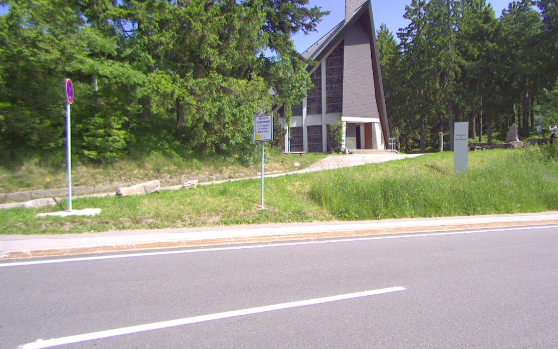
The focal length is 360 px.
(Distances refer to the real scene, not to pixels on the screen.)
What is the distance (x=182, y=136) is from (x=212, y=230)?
37.9ft

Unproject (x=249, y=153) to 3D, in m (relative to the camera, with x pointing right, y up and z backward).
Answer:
(-1.48, 1.03, -18.52)

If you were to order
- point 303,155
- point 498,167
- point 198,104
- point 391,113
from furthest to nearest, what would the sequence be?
1. point 391,113
2. point 303,155
3. point 498,167
4. point 198,104

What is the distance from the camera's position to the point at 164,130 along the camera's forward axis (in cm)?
1829

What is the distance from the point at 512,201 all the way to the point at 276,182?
32.6 ft

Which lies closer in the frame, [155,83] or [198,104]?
[155,83]

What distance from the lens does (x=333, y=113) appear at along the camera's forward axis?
112ft

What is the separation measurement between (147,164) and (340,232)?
10.1m

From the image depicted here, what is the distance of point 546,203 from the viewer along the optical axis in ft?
52.3

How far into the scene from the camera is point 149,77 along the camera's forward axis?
14.3m

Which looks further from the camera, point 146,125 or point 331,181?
point 146,125

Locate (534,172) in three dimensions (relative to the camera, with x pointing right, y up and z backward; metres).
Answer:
(12.71, 0.09, -17.39)

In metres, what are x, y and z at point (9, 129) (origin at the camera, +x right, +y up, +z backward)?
(-11.37, 1.84, -16.07)

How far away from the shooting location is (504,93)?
134ft

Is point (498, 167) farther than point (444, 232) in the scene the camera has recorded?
Yes

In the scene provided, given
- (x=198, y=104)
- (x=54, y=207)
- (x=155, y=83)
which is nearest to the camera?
(x=54, y=207)

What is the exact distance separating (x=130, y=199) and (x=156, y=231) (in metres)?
2.71

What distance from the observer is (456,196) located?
13.8m

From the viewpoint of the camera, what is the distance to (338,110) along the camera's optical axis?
33967 millimetres

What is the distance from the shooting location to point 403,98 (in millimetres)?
48231

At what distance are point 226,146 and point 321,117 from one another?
18.0 m

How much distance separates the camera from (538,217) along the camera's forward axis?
1166cm

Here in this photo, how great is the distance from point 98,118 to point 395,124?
46.8m
